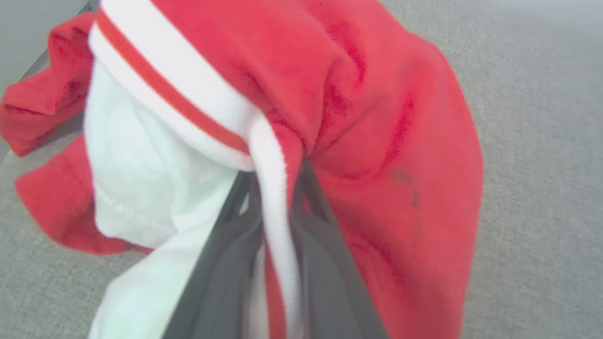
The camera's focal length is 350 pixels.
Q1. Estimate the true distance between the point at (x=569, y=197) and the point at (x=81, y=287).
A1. As the crow flies, the point at (x=569, y=197) to the point at (x=81, y=287) is 27.5 centimetres.

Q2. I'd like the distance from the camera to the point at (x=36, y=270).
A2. The z-distance from the camera to the point at (x=36, y=270) is 17.3 centimetres.

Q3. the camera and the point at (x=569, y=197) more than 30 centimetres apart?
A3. no

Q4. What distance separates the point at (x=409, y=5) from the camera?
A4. The point at (x=409, y=5) has a depth from the camera of 28.7 centimetres.

